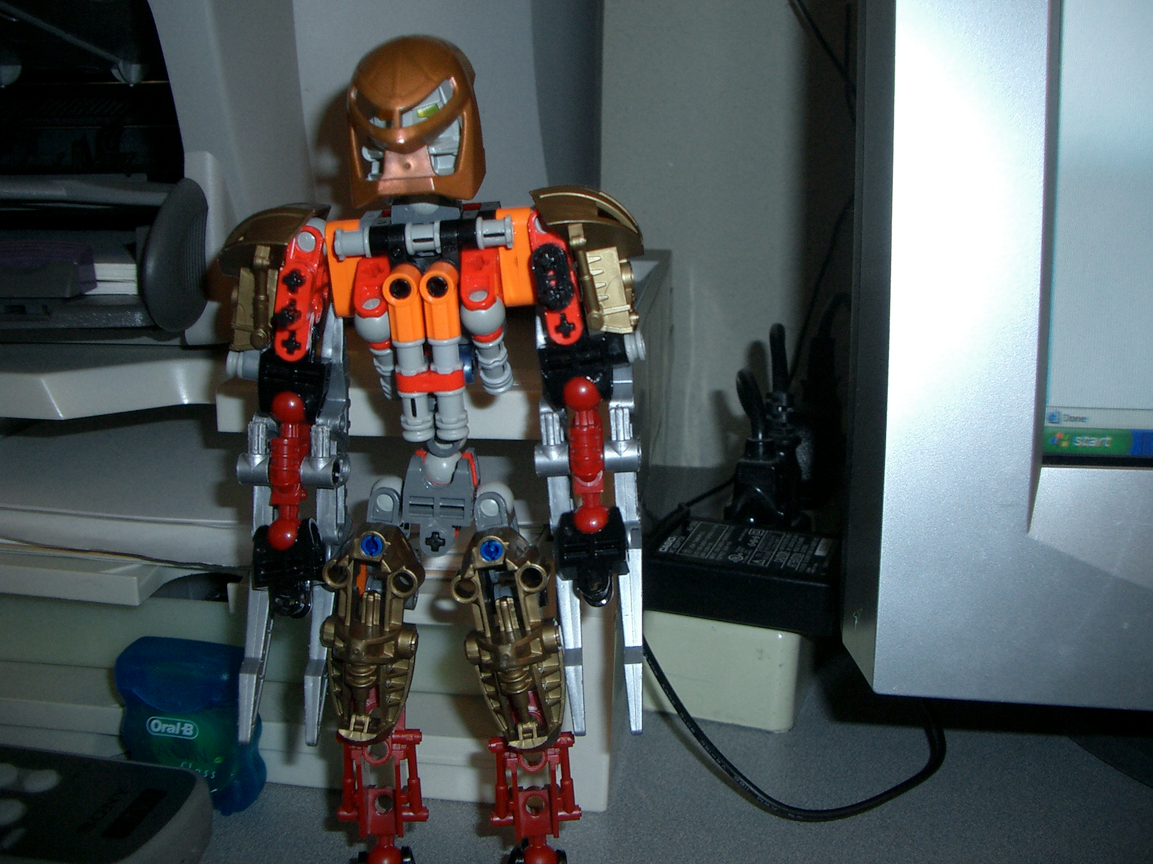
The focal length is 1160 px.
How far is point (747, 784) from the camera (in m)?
0.426
